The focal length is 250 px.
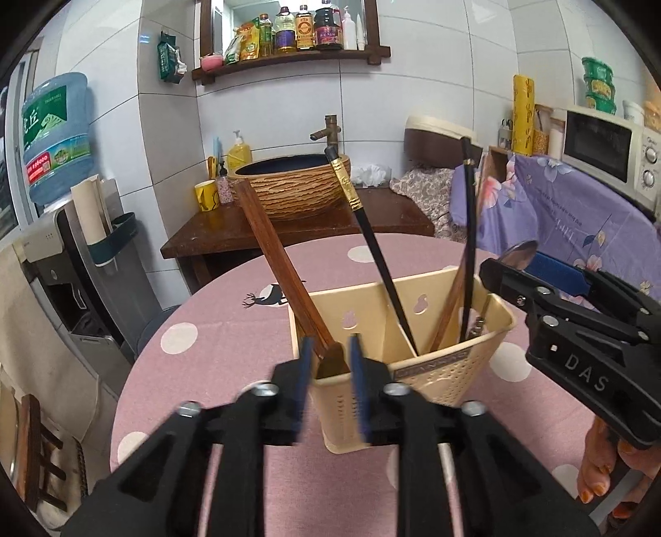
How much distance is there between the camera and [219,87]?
0.737 m

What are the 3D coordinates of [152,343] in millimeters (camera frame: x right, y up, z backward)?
(-294, -110, -331)

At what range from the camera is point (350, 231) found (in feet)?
2.073

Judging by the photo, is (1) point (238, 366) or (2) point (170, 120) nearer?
(1) point (238, 366)

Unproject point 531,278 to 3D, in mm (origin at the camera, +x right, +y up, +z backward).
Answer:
(99, 0, -97)

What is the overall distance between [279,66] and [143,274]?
940 millimetres

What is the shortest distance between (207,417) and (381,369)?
0.067 m

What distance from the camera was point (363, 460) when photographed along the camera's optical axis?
0.199 m

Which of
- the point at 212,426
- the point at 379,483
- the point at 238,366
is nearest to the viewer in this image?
the point at 212,426

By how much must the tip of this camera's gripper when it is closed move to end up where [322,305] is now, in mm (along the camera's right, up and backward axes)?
(-6, 15, -46)

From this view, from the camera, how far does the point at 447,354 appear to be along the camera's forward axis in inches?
4.92

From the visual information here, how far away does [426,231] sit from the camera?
63.1cm

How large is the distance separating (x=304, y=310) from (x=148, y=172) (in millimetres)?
735

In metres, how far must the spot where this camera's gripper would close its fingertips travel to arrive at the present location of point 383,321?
0.076

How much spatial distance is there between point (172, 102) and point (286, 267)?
91.1 centimetres

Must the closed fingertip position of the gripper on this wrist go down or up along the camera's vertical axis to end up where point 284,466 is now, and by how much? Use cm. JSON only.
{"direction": "down", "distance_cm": 15.1}

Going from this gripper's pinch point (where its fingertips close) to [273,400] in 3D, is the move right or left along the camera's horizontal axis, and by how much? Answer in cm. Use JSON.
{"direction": "left", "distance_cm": 1.9}

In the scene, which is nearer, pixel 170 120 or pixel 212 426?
pixel 212 426

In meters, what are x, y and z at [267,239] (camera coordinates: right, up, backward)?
(-0.036, 0.021, -0.140)

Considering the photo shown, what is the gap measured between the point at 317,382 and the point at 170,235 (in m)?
0.793

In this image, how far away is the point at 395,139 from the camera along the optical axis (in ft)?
2.999

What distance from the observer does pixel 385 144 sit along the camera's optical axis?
0.927 metres

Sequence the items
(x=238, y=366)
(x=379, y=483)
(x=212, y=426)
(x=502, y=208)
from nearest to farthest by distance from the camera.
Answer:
(x=212, y=426) < (x=379, y=483) < (x=238, y=366) < (x=502, y=208)

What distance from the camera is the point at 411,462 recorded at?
47mm

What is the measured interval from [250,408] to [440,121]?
3.115 feet

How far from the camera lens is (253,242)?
2.081ft

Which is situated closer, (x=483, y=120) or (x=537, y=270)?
(x=537, y=270)
